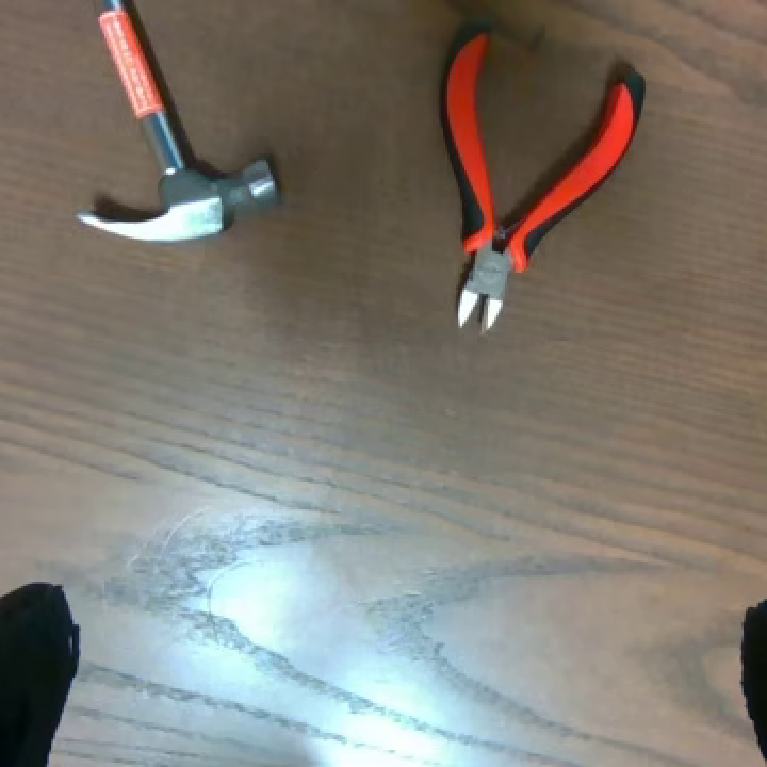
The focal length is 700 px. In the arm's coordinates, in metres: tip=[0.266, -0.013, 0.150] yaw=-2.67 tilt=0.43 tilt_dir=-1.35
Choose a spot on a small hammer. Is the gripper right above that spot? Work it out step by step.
Small hammer: pixel (203, 199)
Going straight down, the gripper lands at: (362, 458)
Gap right in the image ≈ -0.055 m
Gap up in the image ≈ 0.091 m
Image right, in the arm's axes = (cos(yaw), sin(yaw)) = (cos(-2.67), sin(-2.67)) = (-0.891, -0.454)
Image up, in the arm's axes = (-sin(yaw), cos(yaw)) = (0.454, -0.891)
Move = gap right * image right + gap up * image up = -0.055 * (-0.891, -0.454) + 0.091 * (0.454, -0.891) = (0.090, -0.056) m
Target = tip + move = (0.266, -0.013) + (0.090, -0.056) = (0.356, -0.069) m
Length of the move = sqrt(0.090^2 + (-0.056)^2) = 0.106 m
Lined up (within 0.02 m)? 0.106 >= 0.02, so no
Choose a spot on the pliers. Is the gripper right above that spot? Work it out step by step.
Pliers: pixel (501, 246)
Going straight down, the gripper lands at: (362, 458)
Gap right in the image ≈ 0.048 m
Gap up in the image ≈ 0.077 m
Image right, in the arm's axes = (cos(yaw), sin(yaw)) = (cos(-2.67), sin(-2.67)) = (-0.891, -0.454)
Image up, in the arm's axes = (-sin(yaw), cos(yaw)) = (0.454, -0.891)
Move = gap right * image right + gap up * image up = 0.048 * (-0.891, -0.454) + 0.077 * (0.454, -0.891) = (-0.008, -0.090) m
Target = tip + move = (0.266, -0.013) + (-0.008, -0.090) = (0.258, -0.103) m
Length of the move = sqrt((-0.008)^2 + (-0.090)^2) = 0.090 m
Lined up (within 0.02 m)? 0.090 >= 0.02, so no
